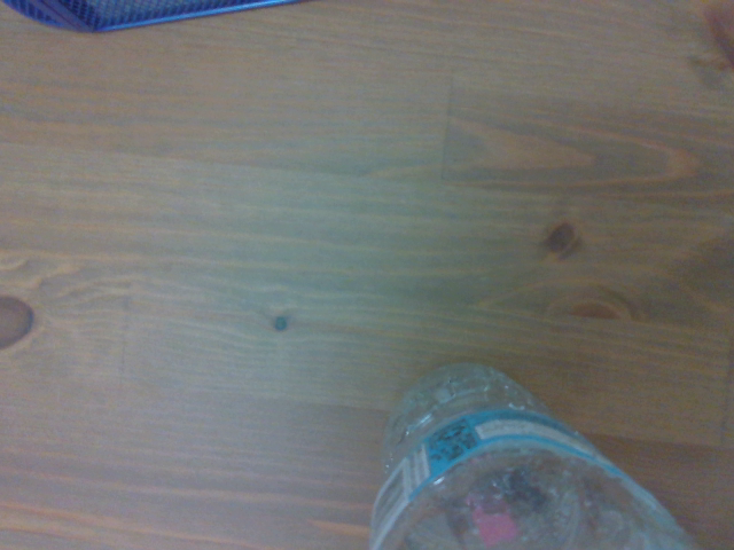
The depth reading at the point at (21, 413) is 11.0 in.
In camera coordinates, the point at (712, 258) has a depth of 10.7 in.
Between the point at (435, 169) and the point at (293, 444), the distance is 4.8 in.
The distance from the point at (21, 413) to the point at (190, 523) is 3.2 in.
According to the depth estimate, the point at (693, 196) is 10.6 in from the camera.
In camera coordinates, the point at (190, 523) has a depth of 10.9 in.
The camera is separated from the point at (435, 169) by 10.7 in.
